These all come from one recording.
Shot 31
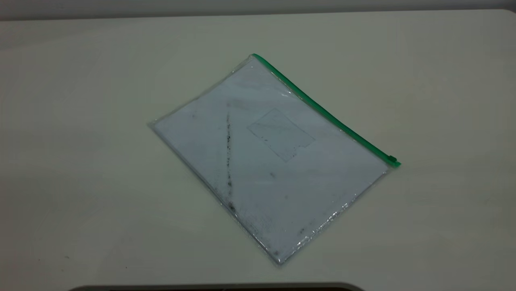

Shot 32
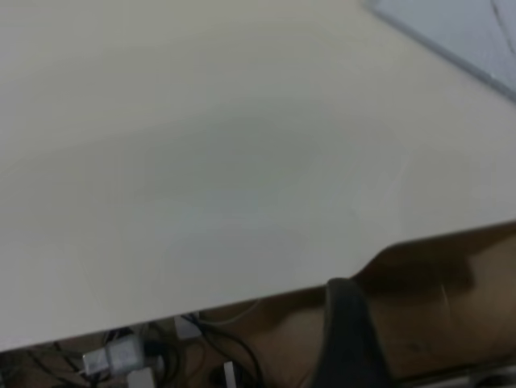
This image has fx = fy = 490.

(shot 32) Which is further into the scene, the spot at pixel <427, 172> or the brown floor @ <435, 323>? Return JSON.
{"value": "brown floor @ <435, 323>"}
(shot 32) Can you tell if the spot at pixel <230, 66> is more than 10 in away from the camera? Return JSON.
{"value": true}
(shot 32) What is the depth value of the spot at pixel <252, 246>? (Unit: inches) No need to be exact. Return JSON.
{"value_in": 18}
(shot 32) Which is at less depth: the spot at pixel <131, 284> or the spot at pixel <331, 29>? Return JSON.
{"value": "spot at pixel <131, 284>"}
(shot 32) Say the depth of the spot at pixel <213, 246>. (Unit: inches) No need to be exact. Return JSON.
{"value_in": 18}
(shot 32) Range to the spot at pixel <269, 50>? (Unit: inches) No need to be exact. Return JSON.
{"value_in": 20}
